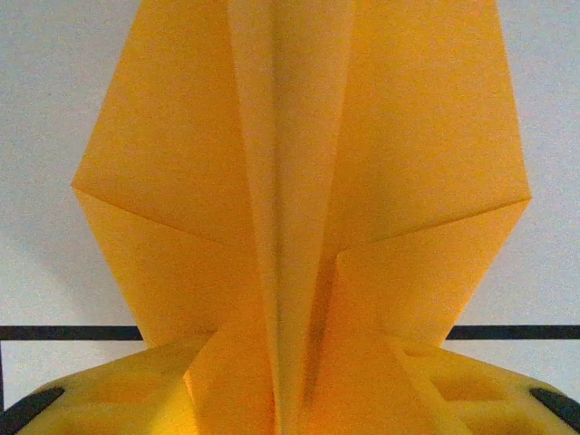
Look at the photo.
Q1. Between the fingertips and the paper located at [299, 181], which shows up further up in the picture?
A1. the paper located at [299, 181]

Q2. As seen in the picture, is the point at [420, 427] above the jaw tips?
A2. no

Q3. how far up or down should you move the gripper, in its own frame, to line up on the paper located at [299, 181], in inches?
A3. up by 1.7

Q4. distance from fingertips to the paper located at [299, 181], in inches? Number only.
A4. 1.7

